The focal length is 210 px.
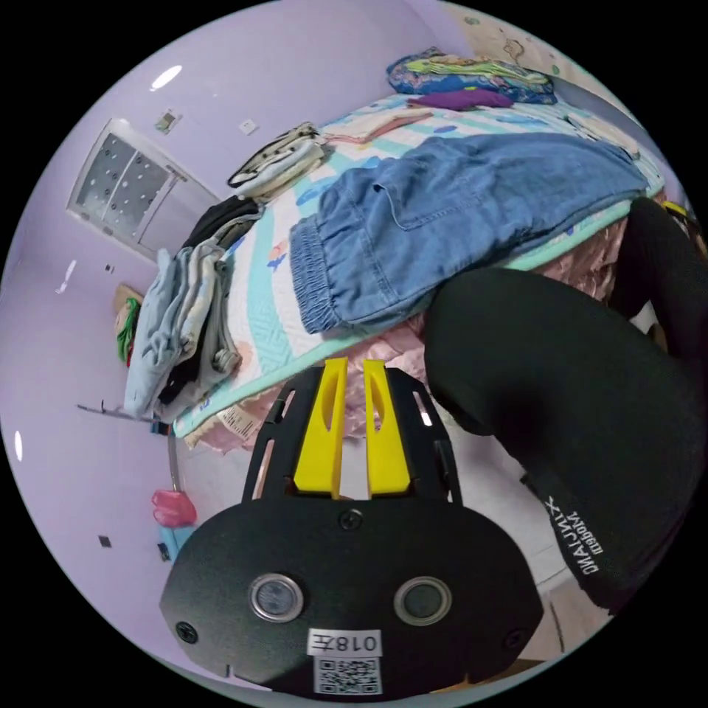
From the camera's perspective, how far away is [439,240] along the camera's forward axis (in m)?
0.247

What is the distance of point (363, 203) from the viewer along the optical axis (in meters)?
0.289

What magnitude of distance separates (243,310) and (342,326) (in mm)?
255

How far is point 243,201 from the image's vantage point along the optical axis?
600 millimetres

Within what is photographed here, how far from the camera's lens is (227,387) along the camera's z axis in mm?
388

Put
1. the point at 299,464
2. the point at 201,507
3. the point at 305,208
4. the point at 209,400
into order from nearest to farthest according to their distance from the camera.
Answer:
the point at 299,464
the point at 209,400
the point at 305,208
the point at 201,507

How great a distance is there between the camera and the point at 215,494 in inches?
54.62

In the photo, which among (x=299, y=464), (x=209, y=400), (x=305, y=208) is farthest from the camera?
(x=305, y=208)

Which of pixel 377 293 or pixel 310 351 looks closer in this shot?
pixel 377 293

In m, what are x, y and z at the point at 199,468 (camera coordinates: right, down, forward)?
(-1.598, 1.103, 1.576)

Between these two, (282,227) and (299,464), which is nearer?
(299,464)

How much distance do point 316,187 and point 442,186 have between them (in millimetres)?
473

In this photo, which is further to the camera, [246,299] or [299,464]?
[246,299]

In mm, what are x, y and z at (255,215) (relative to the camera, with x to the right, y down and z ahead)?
(-375, -539, 608)

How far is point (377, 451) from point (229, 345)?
43.1 centimetres

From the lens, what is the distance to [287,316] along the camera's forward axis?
35.9 cm

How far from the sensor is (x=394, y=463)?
0.068m

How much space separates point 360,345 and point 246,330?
0.241 meters

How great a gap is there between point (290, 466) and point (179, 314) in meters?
0.466

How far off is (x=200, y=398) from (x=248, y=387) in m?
0.180

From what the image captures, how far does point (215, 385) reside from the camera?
40.2 centimetres

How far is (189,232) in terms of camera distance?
58.19 inches

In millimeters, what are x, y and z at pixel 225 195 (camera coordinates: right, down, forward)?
(-1237, -1552, 1343)
